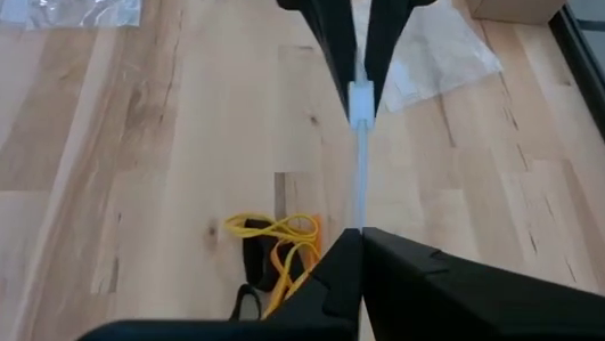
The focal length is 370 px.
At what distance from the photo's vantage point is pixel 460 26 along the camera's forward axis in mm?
444

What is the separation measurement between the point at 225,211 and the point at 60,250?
0.400 ft

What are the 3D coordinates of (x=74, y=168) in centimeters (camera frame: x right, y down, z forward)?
(-18.8, -0.2, 31.5)

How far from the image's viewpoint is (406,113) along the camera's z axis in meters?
0.38

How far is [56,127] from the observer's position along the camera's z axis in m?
0.33

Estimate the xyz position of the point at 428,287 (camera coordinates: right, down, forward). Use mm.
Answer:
(21, 20, 60)

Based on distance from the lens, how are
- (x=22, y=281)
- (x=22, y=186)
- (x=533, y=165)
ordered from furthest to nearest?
1. (x=533, y=165)
2. (x=22, y=186)
3. (x=22, y=281)

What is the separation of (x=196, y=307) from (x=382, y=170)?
19.4 cm

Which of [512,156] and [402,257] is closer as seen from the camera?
[402,257]

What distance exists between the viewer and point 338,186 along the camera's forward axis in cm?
32.8

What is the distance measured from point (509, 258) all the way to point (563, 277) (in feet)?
0.16

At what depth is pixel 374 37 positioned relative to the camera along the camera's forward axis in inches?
5.06

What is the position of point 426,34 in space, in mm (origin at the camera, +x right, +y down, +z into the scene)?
(148, -161, 432)

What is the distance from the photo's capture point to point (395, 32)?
0.418 feet

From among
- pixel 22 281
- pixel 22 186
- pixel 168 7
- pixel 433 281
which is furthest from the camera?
pixel 168 7

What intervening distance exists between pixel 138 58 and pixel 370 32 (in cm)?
31.5

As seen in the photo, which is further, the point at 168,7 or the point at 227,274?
the point at 168,7

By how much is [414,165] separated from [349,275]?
29.2 cm

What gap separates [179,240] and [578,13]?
213.2 centimetres

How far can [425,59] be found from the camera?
0.41 meters

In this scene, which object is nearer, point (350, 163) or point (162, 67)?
point (350, 163)

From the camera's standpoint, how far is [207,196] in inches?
12.32

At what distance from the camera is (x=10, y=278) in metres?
0.27
